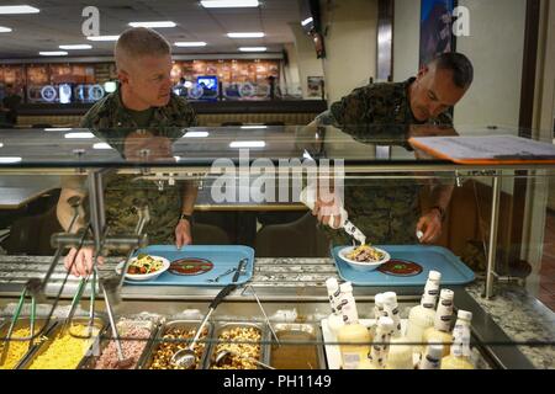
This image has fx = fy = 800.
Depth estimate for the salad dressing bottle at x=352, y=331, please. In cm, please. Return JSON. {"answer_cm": 199.1}
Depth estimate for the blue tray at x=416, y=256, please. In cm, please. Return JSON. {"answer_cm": 264.7}
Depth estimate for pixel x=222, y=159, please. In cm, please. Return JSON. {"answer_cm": 200.5}
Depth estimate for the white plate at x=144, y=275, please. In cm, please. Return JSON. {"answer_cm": 241.2}
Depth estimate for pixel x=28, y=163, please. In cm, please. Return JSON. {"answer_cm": 198.2}
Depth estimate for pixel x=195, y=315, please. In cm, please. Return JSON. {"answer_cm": 227.1}
